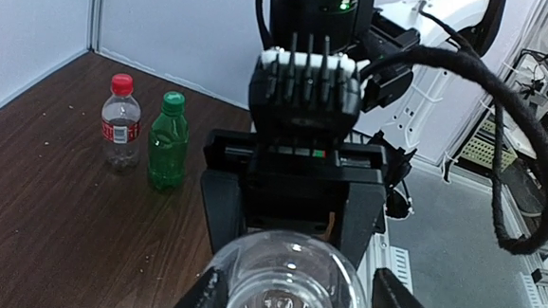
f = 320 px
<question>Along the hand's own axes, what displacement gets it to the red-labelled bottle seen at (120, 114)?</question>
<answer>Left: 25.6 centimeters, down: 7.6 centimeters and forward: 31.1 centimeters.</answer>
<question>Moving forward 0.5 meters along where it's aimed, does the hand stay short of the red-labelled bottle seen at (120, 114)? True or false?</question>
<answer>False.</answer>
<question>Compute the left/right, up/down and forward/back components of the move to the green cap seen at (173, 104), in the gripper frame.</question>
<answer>Left: 16.5 centimeters, down: 5.9 centimeters and forward: 30.2 centimeters.</answer>
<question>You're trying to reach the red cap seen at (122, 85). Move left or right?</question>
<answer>Left.</answer>
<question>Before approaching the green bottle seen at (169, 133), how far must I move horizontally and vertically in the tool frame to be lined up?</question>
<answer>Left: 17.9 centimeters and down: 10.2 centimeters.</answer>
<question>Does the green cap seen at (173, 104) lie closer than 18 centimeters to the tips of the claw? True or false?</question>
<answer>False.</answer>
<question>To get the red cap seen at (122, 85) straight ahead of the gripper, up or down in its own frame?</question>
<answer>Down.</answer>
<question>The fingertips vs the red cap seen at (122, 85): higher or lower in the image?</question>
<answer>Lower.</answer>
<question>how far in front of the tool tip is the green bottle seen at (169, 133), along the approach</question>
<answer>30.5 centimeters.</answer>
